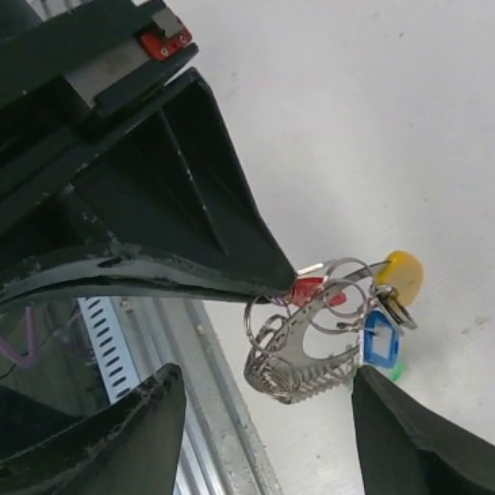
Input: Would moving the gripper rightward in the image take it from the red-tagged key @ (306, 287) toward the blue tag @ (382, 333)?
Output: yes
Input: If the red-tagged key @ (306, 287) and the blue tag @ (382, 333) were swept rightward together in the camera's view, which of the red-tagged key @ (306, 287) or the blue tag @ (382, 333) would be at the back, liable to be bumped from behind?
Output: the red-tagged key
